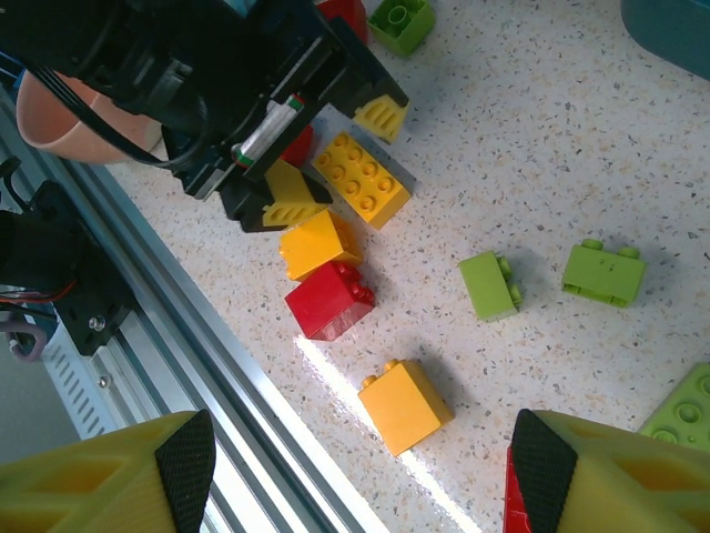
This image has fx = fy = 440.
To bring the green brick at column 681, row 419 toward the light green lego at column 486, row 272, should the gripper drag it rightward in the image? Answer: no
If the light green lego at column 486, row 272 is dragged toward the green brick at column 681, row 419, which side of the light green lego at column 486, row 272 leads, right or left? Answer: right
